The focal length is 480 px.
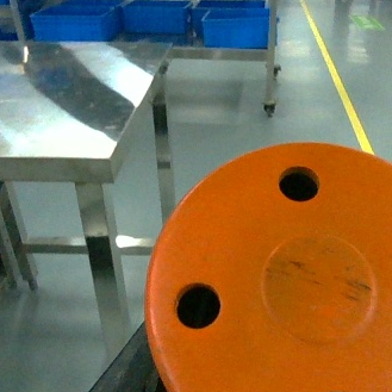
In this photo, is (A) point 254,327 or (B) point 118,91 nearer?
(A) point 254,327

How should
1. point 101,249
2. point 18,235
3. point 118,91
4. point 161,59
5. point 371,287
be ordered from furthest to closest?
point 18,235 > point 161,59 > point 118,91 > point 101,249 > point 371,287

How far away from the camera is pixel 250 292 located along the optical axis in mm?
65

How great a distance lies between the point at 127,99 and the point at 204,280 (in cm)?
79.6

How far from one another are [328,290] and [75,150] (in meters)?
0.622

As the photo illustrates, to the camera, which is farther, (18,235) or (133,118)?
(18,235)

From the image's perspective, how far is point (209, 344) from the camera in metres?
0.065

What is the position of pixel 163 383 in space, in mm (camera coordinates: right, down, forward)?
(-4, 25, 66)

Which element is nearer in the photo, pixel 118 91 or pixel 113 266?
pixel 113 266

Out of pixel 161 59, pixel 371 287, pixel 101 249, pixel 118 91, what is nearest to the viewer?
pixel 371 287

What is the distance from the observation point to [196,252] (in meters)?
0.066

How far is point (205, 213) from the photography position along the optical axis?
67 mm

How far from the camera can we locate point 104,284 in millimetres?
753

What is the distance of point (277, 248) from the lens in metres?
0.065

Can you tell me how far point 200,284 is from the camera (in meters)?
0.066

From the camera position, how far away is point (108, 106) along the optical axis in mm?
805

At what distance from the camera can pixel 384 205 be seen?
6.5 centimetres

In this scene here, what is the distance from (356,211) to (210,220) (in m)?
0.020

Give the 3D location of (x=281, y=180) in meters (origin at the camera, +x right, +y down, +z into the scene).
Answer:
(0.012, -0.002, 0.068)

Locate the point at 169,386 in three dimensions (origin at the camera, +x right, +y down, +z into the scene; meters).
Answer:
(-0.003, 0.026, 0.065)
